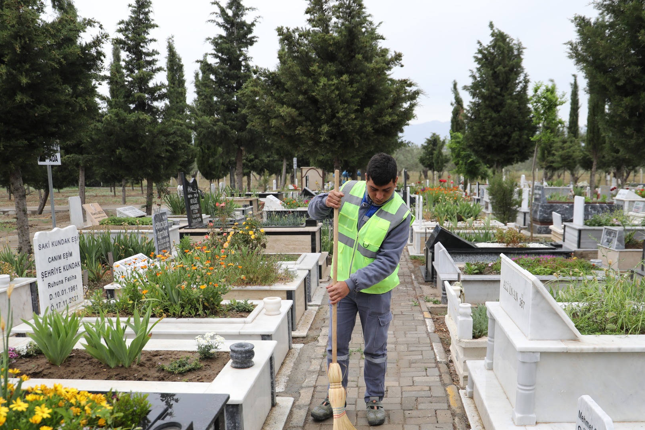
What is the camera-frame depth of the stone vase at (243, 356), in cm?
382.8
